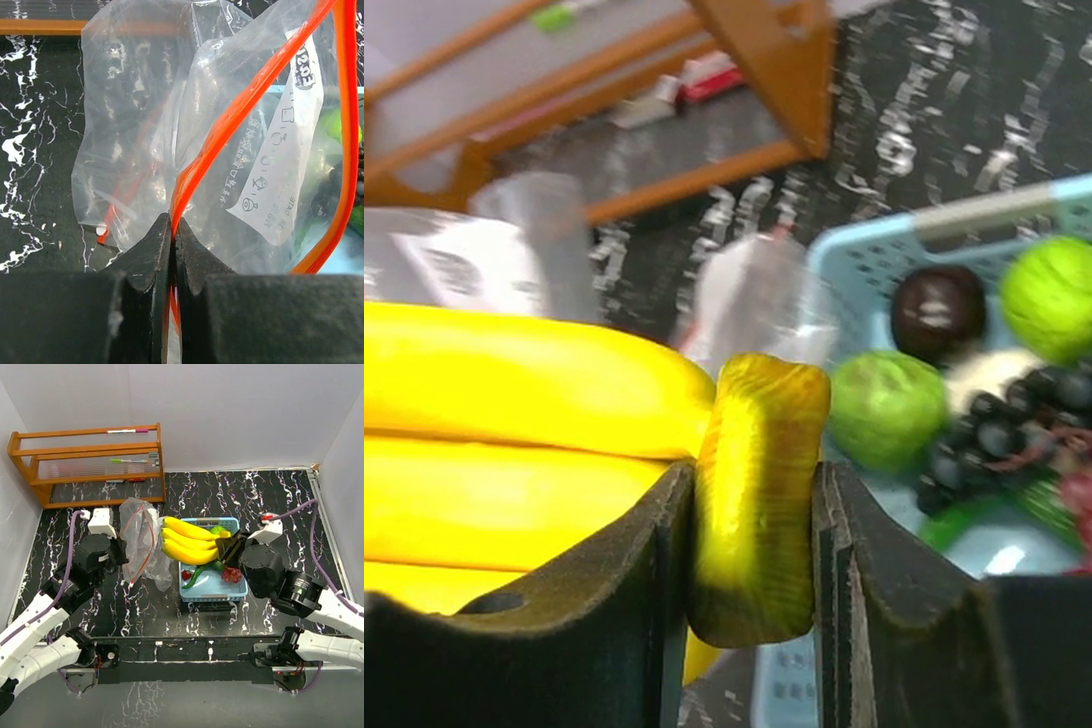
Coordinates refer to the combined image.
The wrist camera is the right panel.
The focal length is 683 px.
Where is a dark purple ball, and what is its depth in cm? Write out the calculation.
Pixel: (938, 310)
Edge pixels: (890, 317), (985, 317)
Apparent size = 985 - 890 = 95 px
True size ≈ 5.7 cm
Depth = focal length × true size / apparent size = 683 × 5.7 / 95 = 41.0 cm
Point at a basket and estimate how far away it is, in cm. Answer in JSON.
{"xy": [1054, 202], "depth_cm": 35.9}
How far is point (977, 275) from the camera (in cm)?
41.3
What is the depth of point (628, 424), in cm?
17.3
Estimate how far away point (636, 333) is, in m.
0.604
